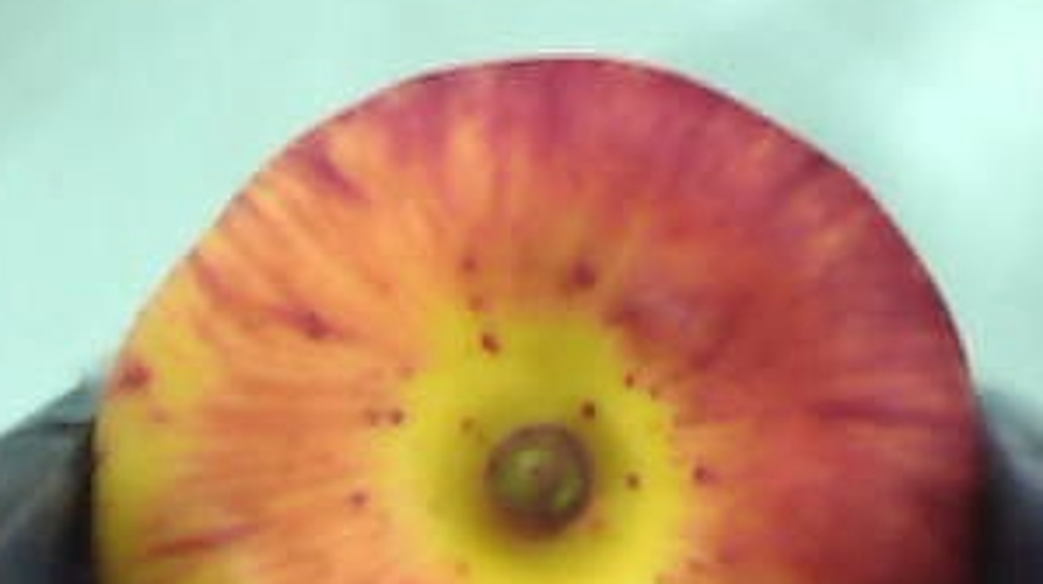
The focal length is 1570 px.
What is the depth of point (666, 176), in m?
0.107
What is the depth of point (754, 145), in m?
0.112
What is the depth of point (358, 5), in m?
0.202
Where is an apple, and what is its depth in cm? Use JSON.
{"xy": [547, 445], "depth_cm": 10.2}
